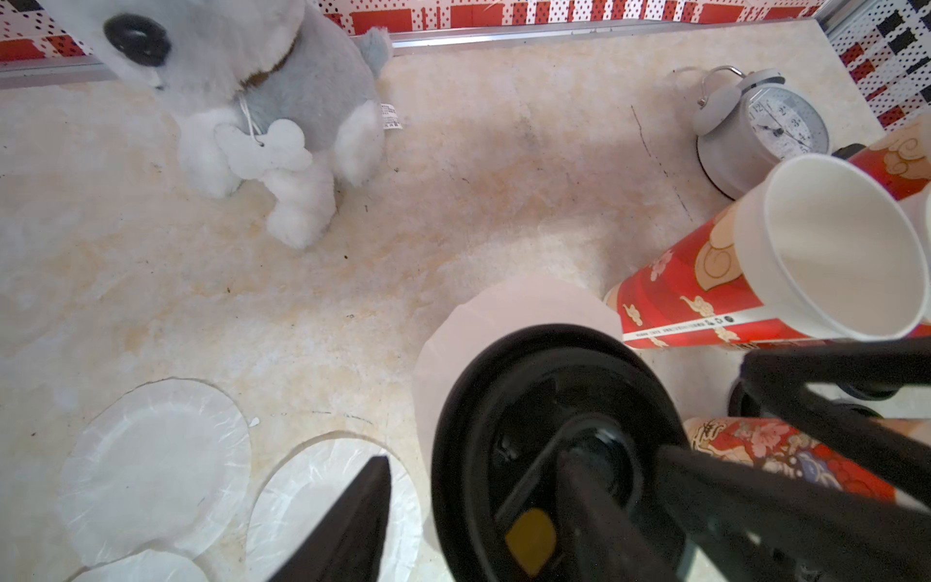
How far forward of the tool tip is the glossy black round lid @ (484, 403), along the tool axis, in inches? 0.4 inches forward.
